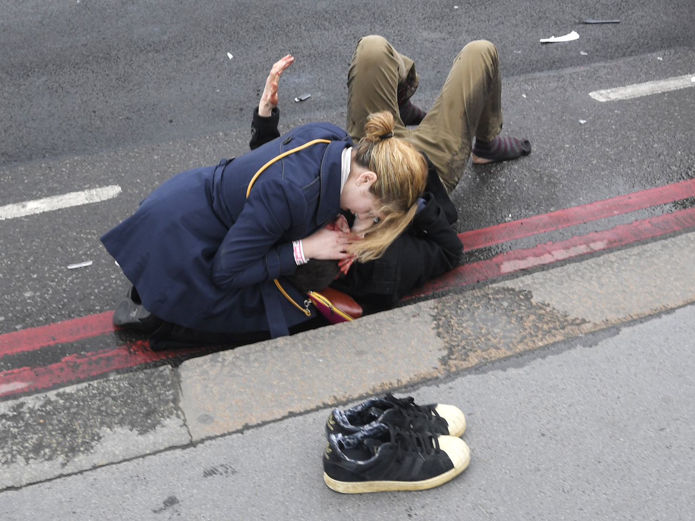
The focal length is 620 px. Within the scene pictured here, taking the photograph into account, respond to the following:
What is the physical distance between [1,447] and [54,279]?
1134 mm

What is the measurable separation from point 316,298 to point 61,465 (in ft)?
3.82

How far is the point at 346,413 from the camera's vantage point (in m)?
2.26

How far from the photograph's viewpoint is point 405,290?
117 inches

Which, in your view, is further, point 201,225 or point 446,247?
point 446,247

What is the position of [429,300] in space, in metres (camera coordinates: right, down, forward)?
(0.39, 0.19, 2.91)

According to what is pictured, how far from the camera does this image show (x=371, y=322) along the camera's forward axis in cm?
274

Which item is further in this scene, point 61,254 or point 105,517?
point 61,254

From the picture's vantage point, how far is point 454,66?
3439 millimetres

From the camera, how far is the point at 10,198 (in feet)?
12.4

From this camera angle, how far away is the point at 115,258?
103 inches

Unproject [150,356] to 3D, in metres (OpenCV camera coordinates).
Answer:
(-0.90, 0.44, 2.86)

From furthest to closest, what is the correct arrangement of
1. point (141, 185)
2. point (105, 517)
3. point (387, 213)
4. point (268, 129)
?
point (141, 185) → point (268, 129) → point (387, 213) → point (105, 517)

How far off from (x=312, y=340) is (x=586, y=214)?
74.4 inches

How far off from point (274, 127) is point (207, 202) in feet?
2.18

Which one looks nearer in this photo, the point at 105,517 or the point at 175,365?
the point at 105,517

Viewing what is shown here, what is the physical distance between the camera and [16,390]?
105 inches

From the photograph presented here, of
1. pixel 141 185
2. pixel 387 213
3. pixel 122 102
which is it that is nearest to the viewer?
pixel 387 213

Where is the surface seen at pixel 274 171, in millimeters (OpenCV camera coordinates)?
(-287, -350, 2431)

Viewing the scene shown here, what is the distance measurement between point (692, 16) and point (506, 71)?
2186 mm

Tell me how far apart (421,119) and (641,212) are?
1.50 metres

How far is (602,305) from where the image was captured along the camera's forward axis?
2.82 m

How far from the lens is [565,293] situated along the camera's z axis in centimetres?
288
